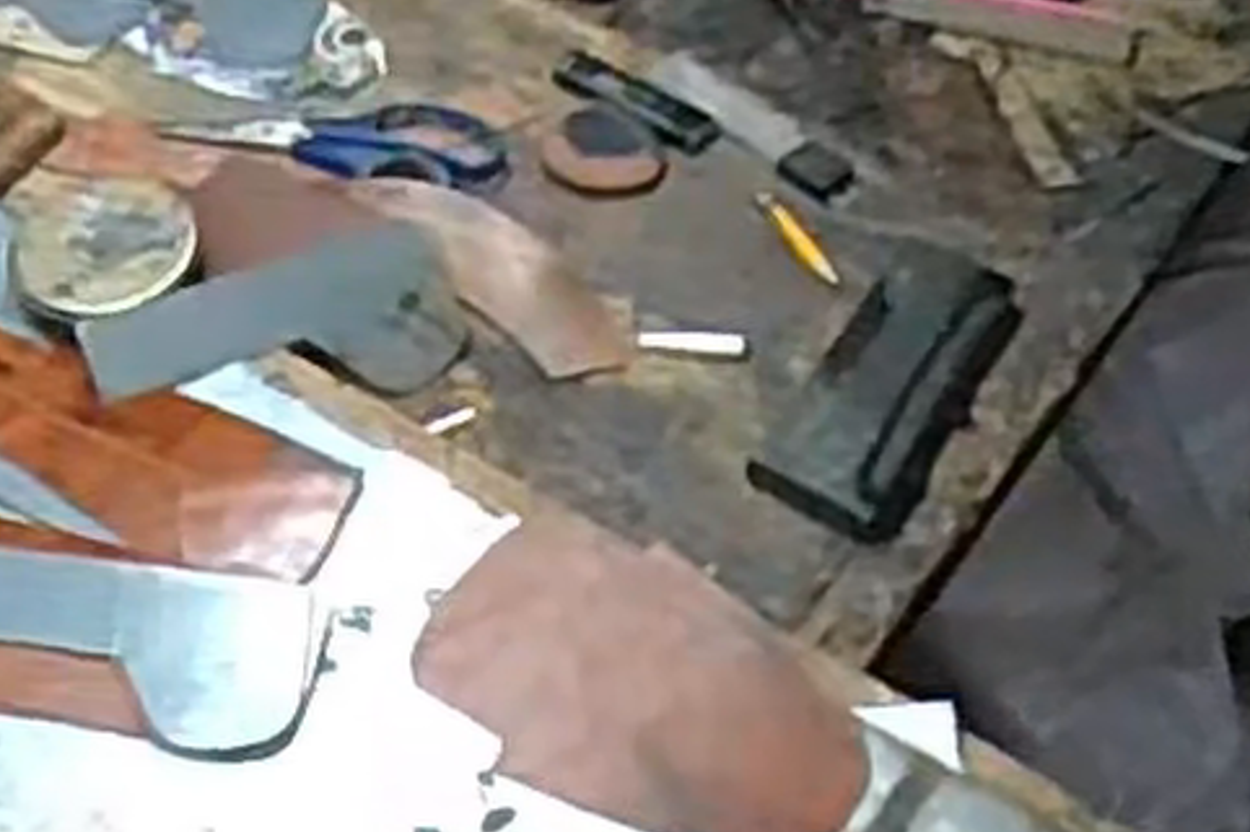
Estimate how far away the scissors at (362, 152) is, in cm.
88.1
